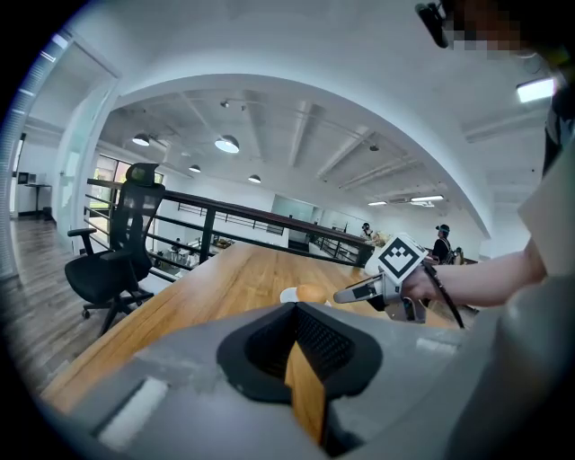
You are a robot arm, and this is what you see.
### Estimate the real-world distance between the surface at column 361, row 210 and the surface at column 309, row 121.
5.06 metres

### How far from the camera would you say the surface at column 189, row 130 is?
3.55 metres

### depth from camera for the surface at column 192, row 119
3.02 metres

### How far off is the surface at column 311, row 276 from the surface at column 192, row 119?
5.50 metres

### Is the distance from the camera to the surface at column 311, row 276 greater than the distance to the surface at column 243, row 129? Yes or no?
no

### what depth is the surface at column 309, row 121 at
2.99 metres

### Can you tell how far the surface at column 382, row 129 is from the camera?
1.01 metres

